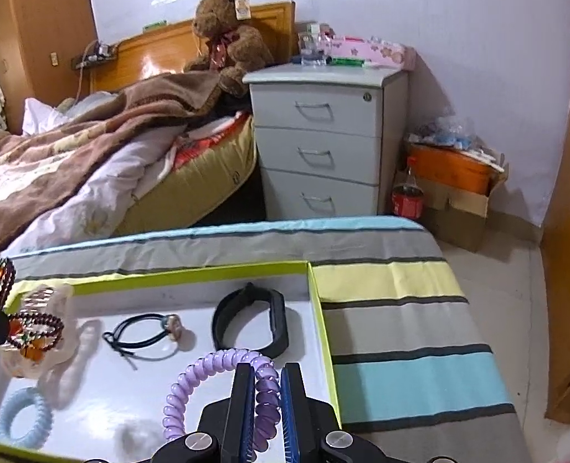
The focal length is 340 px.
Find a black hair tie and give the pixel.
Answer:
(145, 338)

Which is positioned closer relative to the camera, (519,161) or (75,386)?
(75,386)

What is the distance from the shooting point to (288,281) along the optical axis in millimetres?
258

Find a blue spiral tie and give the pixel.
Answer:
(24,416)

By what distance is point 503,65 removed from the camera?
91.1cm

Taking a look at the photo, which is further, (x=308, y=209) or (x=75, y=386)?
(x=308, y=209)

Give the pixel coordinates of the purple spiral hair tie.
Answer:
[211, 388]

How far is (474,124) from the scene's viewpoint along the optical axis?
42.29 inches

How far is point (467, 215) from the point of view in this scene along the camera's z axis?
3.332 ft

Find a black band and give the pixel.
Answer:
(250, 319)

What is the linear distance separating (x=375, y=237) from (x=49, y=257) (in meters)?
0.381

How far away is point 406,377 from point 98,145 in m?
0.942

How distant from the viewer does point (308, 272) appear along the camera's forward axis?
25.4 cm

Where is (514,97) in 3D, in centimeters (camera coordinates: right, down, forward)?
(80.8, -51.2, 94.6)

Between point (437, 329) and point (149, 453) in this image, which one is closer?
point (149, 453)

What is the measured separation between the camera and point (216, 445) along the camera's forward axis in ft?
0.219

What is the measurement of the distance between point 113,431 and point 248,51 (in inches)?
43.54

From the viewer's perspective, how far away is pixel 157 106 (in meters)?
0.932

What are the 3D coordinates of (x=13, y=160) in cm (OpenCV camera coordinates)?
(-117.0, -37.3, 113.2)

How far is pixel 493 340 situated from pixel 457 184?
497 mm

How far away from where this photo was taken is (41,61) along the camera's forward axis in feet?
4.906
